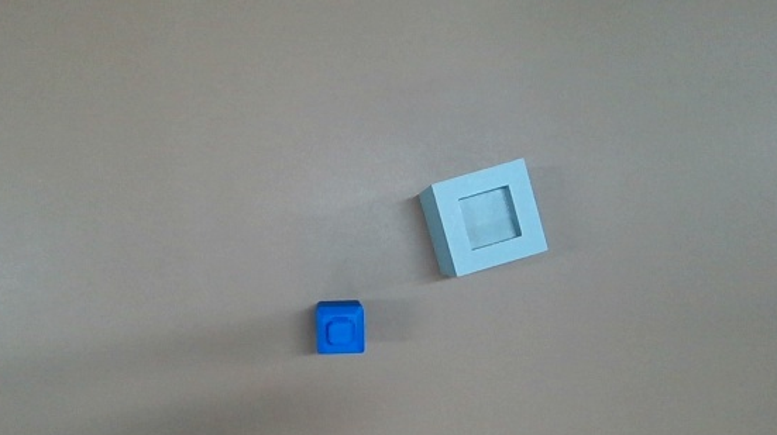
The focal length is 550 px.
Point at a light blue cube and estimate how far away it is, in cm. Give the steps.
Location: (482, 217)
Edge pixels: (470, 173), (495, 265)
Span in the image = sqrt((495 - 470)^2 + (265 - 173)^2) = 95 px
Actual span ≈ 9.0 cm
Distance from the camera = focal length * actual span / span in the image = 550 * 9.0 / 95 = 52.1 cm
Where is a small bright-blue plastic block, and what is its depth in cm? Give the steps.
Location: (339, 327)
Edge pixels: (339, 302), (341, 354)
Span in the image = sqrt((341 - 339)^2 + (354 - 302)^2) = 52 px
Actual span ≈ 5.1 cm
Distance from the camera = focal length * actual span / span in the image = 550 * 5.1 / 52 = 53.9 cm
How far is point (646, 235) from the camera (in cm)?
59.0
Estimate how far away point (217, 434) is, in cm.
59.4
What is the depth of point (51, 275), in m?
0.58
